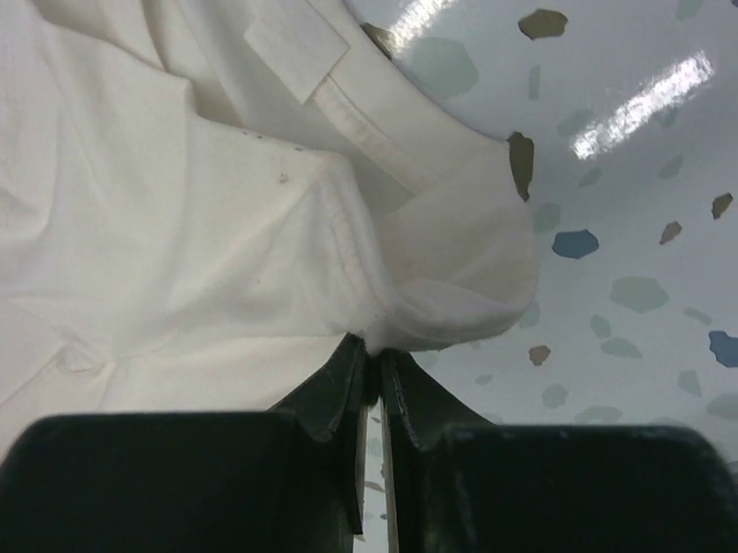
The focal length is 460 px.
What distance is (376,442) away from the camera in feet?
0.324

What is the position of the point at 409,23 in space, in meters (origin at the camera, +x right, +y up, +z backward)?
(0.010, 0.086, -0.149)

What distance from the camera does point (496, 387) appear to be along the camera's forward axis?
0.211 metres

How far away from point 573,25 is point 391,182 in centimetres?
7.7

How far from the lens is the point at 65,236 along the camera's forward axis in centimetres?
22.3

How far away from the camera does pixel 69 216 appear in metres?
0.217

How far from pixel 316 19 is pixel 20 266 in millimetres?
209

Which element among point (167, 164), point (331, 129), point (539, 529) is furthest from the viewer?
point (167, 164)

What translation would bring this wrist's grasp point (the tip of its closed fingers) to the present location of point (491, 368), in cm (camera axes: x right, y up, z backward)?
(5.3, -2.0, -5.6)

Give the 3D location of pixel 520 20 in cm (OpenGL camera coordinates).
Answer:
(4.4, 8.2, -14.0)

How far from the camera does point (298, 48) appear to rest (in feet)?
0.521

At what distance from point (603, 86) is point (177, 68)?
0.154m

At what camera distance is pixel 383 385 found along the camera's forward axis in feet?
0.310

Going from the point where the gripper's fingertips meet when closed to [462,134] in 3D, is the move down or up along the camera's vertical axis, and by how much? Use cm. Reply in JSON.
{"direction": "up", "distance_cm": 7.1}

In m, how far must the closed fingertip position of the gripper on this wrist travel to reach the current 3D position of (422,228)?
0.049

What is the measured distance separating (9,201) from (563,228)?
26.3 cm

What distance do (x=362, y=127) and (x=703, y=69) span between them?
0.354 ft

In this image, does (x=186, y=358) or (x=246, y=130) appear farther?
(x=186, y=358)

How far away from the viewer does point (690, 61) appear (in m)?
0.133

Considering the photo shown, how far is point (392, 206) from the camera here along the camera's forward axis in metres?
0.175

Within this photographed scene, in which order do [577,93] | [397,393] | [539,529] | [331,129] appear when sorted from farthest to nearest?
[331,129]
[577,93]
[397,393]
[539,529]

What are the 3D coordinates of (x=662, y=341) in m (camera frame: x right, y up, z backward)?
(0.112, -0.023, -0.177)

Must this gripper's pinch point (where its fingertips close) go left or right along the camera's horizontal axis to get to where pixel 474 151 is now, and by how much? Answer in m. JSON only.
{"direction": "right", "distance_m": 0.036}

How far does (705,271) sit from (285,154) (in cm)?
15.9

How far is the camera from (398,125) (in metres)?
0.163

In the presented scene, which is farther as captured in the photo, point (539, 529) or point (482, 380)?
point (482, 380)

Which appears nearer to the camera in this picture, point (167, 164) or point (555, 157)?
point (555, 157)
